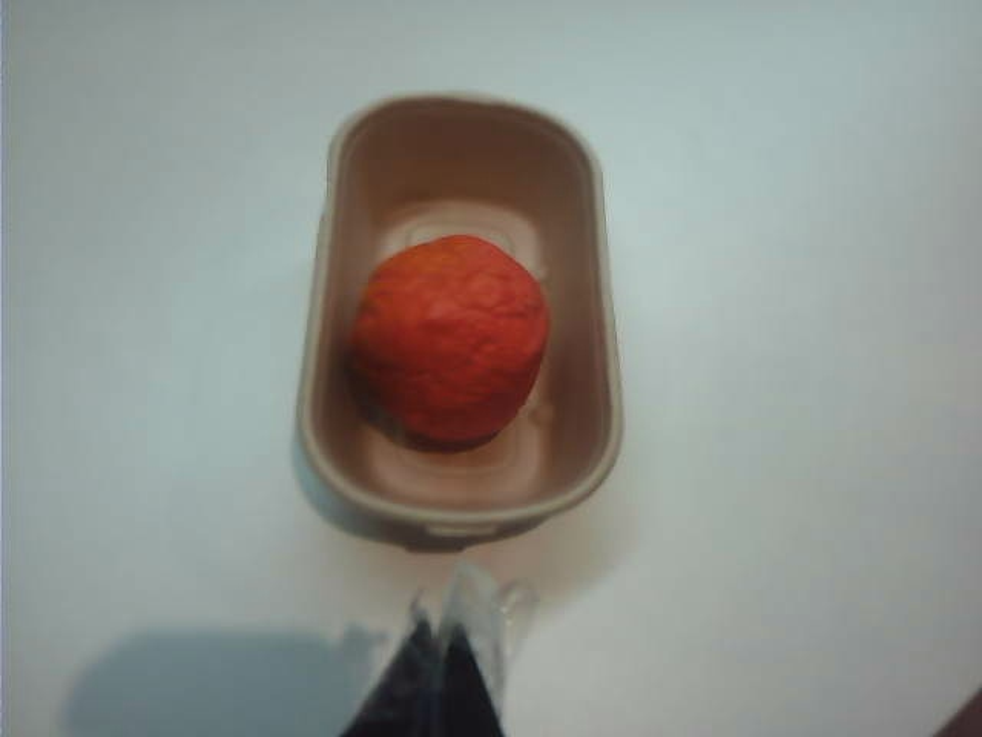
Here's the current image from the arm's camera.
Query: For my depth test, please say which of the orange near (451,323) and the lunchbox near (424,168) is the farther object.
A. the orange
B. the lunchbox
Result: B.
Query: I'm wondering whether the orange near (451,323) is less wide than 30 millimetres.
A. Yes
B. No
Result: B.
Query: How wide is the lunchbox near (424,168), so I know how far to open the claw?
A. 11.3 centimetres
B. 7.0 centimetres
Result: A.
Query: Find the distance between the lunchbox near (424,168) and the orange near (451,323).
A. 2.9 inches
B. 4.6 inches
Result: B.
